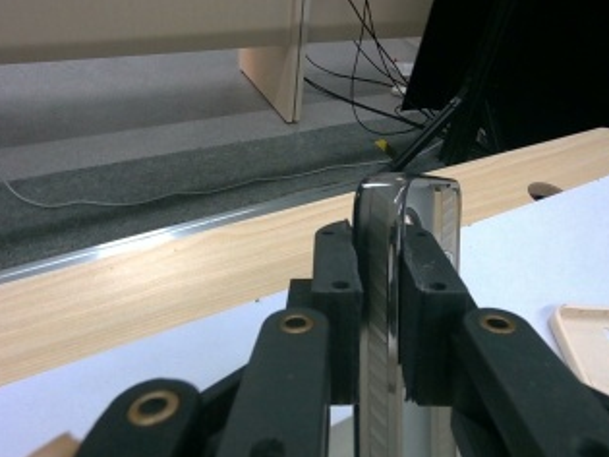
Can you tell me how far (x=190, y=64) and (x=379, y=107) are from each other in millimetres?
979

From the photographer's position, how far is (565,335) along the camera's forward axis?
0.275 metres

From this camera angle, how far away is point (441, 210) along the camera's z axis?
0.378ft

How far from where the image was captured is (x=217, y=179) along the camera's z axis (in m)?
1.501

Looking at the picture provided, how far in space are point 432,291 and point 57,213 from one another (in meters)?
1.484

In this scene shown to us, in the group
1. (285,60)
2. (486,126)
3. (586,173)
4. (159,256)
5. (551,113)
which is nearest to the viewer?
(159,256)

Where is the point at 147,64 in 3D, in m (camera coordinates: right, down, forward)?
(-0.768, -0.807, 2.127)

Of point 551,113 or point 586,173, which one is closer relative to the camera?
point 586,173

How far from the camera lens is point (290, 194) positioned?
1.472 m

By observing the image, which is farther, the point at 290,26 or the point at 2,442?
the point at 290,26

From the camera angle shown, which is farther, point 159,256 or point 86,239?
point 86,239

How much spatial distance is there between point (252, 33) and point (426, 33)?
1.976 feet

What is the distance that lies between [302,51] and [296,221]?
4.533ft

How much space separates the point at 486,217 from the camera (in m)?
0.378

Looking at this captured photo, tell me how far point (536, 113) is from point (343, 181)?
673 mm

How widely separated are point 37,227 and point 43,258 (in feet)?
0.451

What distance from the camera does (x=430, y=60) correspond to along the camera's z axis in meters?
1.432

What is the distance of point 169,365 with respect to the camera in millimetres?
254

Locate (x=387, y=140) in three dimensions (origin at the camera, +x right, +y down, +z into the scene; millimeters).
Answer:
(353, -372, 1755)

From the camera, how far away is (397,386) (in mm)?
97

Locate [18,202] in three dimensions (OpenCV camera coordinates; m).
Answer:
(-0.885, -0.081, 1.366)

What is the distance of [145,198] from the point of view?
4.614ft

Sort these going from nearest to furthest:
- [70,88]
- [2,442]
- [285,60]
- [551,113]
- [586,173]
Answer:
[2,442] < [586,173] < [551,113] < [285,60] < [70,88]
